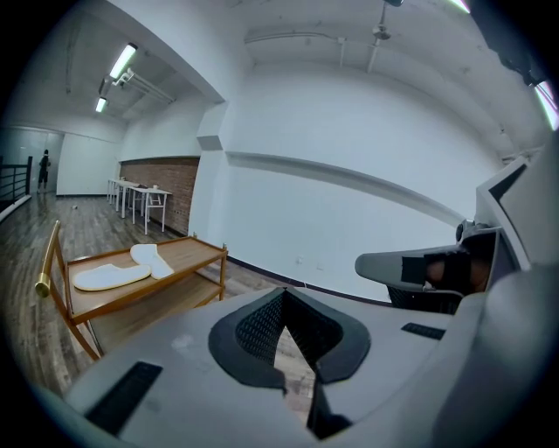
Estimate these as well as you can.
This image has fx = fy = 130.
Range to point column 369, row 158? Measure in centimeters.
The camera is 116 centimeters from point column 369, row 158.
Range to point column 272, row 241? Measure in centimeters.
The camera is 162 centimeters from point column 272, row 241.
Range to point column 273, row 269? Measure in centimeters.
The camera is 165 centimeters from point column 273, row 269.
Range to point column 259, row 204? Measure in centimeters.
The camera is 162 centimeters from point column 259, row 204.
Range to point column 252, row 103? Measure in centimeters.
The camera is 138 centimeters from point column 252, row 103.
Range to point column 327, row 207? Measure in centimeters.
The camera is 144 centimeters from point column 327, row 207.
